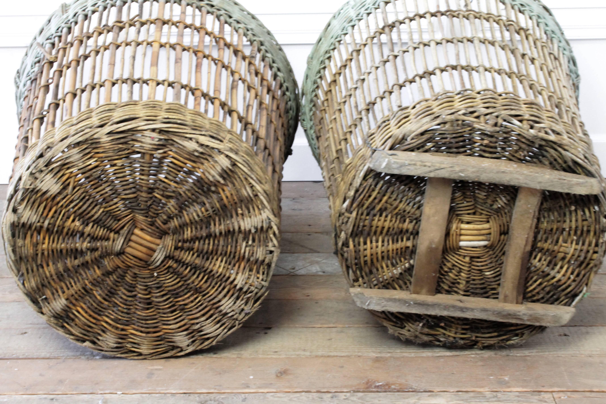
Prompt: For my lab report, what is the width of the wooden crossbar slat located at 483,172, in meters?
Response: 0.04

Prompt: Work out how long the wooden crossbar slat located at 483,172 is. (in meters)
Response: 0.36

